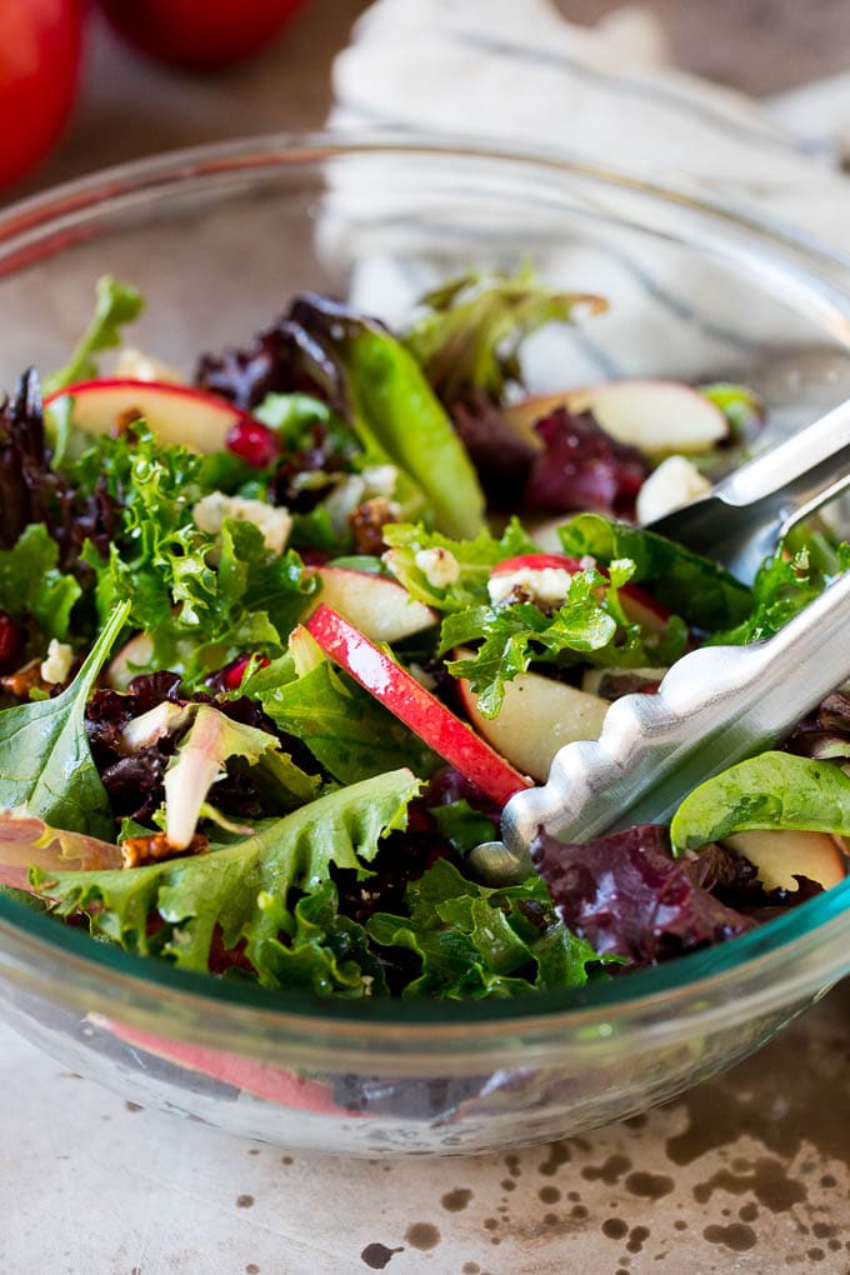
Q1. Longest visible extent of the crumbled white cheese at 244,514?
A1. About 0.027m.

